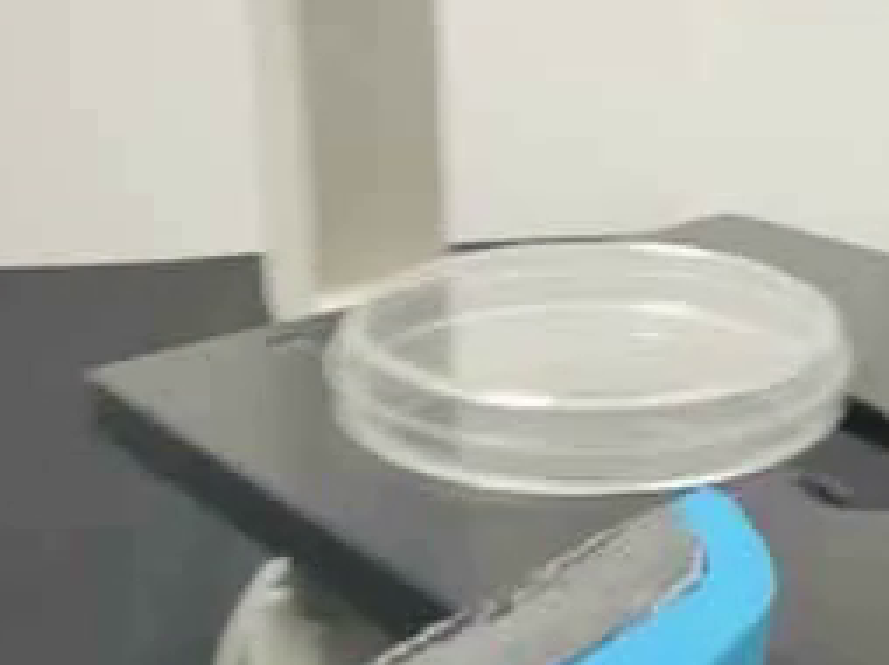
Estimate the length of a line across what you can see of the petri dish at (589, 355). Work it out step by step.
True size ≈ 9.4 cm
Opposite edges: (323, 369), (852, 369)
Size in pixels = 852 - 323 = 529 px
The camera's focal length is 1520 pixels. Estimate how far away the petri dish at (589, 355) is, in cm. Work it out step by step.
Distance = focal length × true size / size in pixels = 1520 × 9.4 / 529 = 27.0 cm
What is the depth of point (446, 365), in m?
0.281
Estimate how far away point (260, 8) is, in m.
0.343
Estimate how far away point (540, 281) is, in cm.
32.0
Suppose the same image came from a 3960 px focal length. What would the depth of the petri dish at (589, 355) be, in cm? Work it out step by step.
Distance = focal length × true size / size in pixels = 3960 × 9.4 / 529 = 70.4 cm
